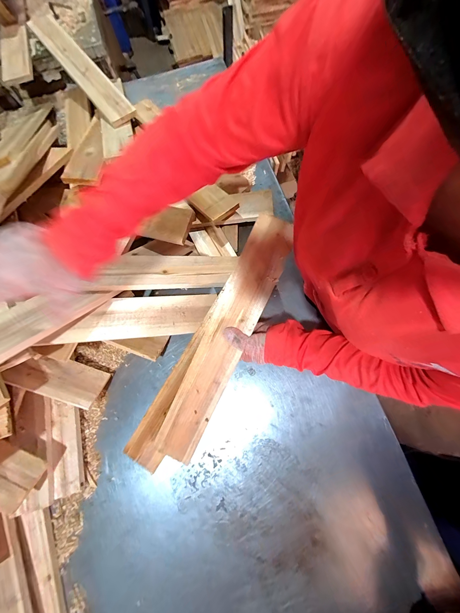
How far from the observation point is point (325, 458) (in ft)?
1.560

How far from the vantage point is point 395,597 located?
1.356 feet

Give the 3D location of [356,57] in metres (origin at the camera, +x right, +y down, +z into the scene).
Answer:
(0.085, -0.166, 0.151)

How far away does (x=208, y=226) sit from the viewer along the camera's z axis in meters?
0.582

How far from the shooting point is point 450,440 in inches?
47.46

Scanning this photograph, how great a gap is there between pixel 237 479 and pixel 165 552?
0.180 meters

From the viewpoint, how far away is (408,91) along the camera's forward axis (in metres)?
0.147

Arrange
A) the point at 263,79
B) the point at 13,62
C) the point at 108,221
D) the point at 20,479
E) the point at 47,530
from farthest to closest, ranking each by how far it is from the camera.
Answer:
the point at 13,62
the point at 47,530
the point at 20,479
the point at 108,221
the point at 263,79

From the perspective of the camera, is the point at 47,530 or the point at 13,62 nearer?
the point at 47,530

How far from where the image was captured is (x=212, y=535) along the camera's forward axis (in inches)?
17.39

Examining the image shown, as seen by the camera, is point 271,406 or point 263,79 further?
point 271,406

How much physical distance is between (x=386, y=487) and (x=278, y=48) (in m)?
0.702

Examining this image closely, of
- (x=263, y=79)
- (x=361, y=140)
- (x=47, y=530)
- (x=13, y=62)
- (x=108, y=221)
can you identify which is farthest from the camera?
(x=13, y=62)

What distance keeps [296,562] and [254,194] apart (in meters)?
0.781

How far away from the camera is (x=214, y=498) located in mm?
458

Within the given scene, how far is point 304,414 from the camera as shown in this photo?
0.503 metres

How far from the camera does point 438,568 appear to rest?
0.439 meters

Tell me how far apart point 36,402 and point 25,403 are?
0.70 inches

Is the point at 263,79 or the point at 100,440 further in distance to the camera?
the point at 100,440

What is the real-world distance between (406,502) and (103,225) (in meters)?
0.741

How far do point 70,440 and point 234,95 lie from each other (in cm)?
64.4

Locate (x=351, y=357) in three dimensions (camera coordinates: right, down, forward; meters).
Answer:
(0.189, 0.079, 0.350)

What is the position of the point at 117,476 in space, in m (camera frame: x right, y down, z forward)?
(-0.237, 0.358, 0.476)
